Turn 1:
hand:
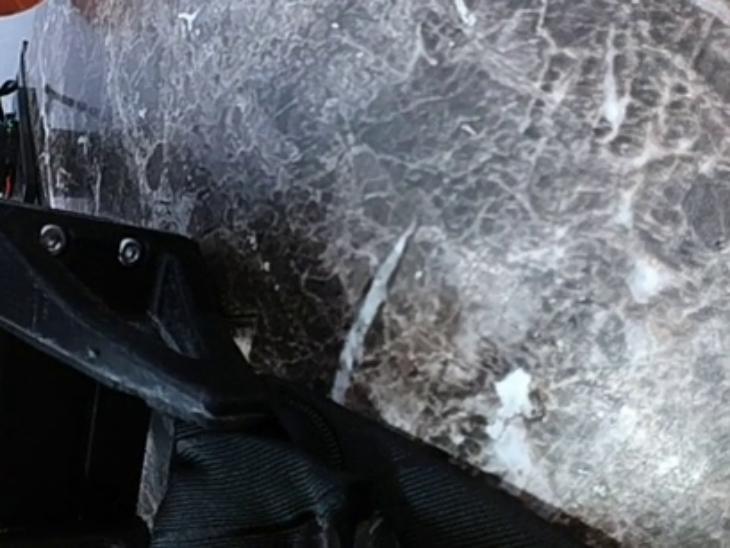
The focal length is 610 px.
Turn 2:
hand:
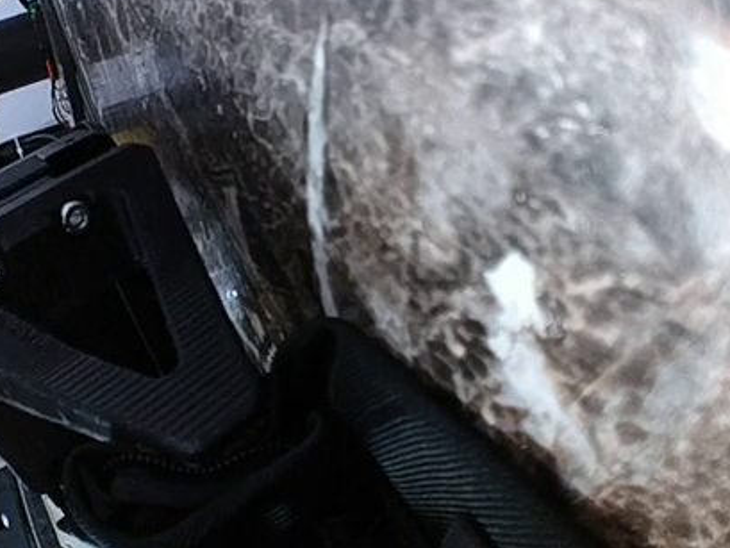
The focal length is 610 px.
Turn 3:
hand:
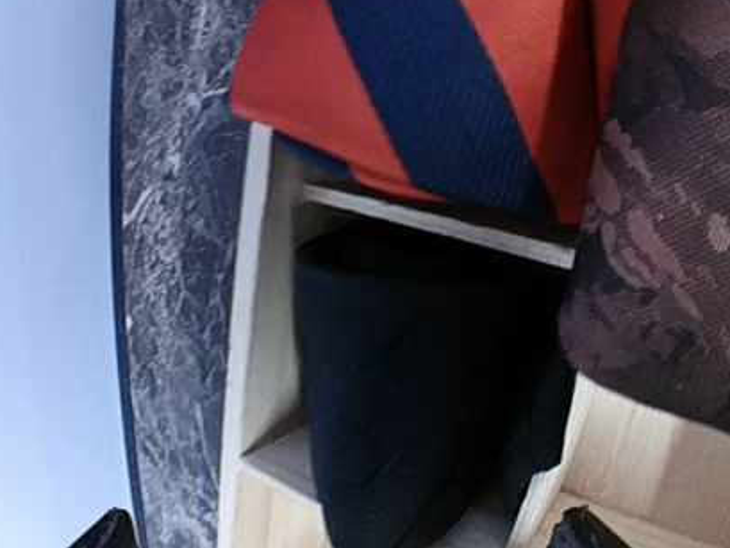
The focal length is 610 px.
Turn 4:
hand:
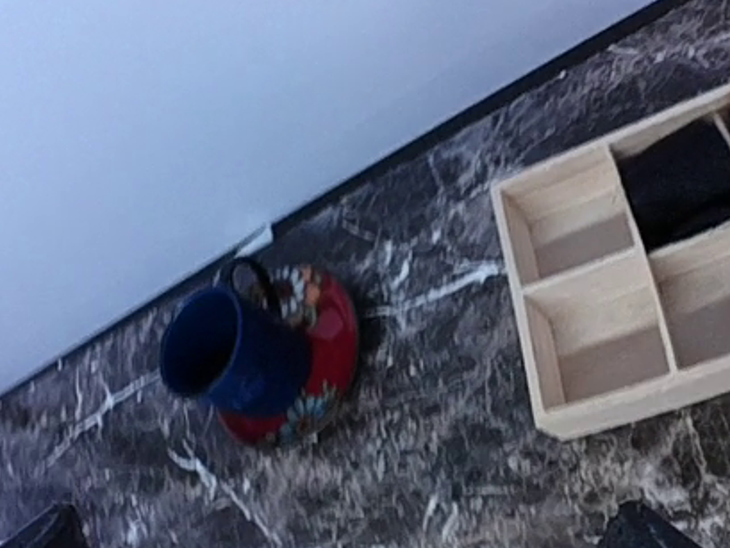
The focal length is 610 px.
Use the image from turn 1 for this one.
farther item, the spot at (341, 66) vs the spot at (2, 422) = the spot at (2, 422)
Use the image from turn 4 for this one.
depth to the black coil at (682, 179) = 31 cm
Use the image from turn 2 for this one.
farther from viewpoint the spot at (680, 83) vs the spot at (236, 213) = the spot at (236, 213)
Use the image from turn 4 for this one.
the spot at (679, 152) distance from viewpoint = 32 cm
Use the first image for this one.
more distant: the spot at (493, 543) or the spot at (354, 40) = the spot at (354, 40)
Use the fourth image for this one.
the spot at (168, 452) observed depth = 55 cm
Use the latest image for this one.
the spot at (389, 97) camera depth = 50 cm
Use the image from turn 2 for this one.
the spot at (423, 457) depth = 6 cm
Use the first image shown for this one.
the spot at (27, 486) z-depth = 14 cm
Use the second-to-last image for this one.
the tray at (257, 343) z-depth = 15 cm
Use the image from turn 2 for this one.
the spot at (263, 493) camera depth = 8 cm
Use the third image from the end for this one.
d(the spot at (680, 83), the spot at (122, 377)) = 9 cm
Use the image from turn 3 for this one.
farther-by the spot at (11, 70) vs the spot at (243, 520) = 6 cm
